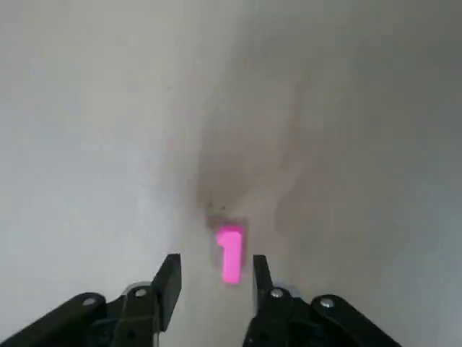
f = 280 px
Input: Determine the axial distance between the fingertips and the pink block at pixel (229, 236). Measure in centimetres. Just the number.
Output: 2.1
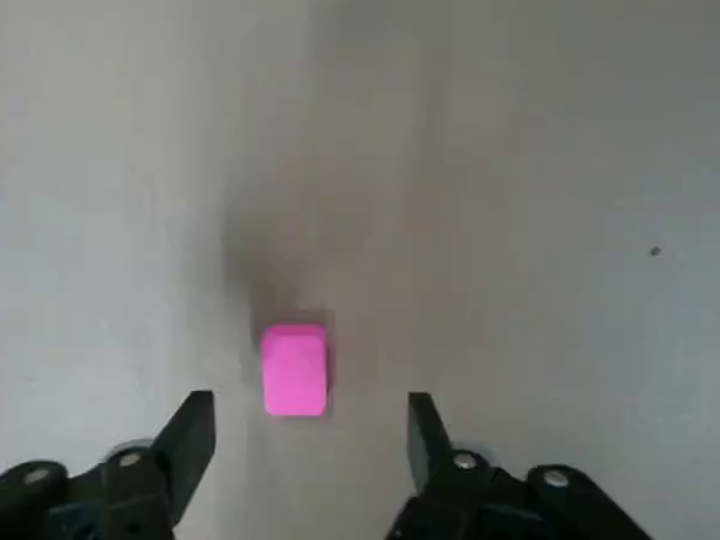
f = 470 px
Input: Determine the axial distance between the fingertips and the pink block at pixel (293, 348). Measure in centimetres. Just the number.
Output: 1.9
